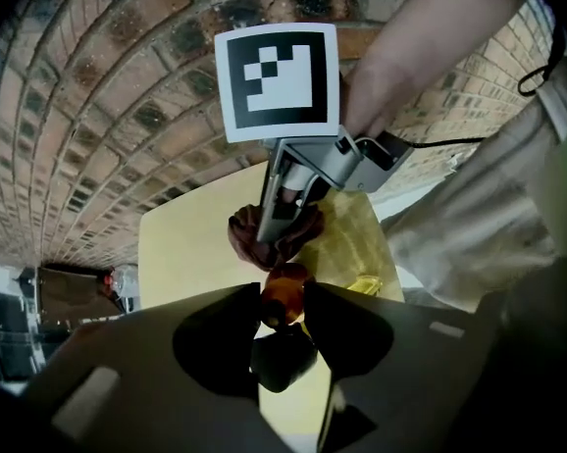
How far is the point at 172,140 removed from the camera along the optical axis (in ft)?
0.636

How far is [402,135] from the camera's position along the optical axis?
1.059ft

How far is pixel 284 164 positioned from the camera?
112 millimetres

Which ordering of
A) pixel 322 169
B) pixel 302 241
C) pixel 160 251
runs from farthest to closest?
pixel 160 251 → pixel 302 241 → pixel 322 169

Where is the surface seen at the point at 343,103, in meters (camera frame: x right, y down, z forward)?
(0.051, -0.101, 0.095)

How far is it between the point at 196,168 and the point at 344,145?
0.302 meters

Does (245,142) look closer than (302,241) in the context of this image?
No

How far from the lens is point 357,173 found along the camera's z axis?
125mm

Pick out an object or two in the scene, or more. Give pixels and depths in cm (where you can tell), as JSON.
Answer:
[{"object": "amber bottle", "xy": [284, 293]}, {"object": "bunched brown cloth", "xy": [250, 239], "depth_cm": 16.7}]

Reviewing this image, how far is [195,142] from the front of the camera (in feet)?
0.712

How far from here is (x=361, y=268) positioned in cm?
23.0

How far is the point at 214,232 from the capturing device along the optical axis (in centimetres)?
29.6

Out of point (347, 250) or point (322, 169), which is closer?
point (322, 169)

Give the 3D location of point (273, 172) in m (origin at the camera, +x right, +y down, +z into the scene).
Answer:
(-0.008, -0.042, 0.109)

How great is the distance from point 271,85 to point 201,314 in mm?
123

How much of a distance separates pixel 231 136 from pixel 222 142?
191 mm

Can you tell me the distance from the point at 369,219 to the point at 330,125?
0.682ft

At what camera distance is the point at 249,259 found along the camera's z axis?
0.570 ft
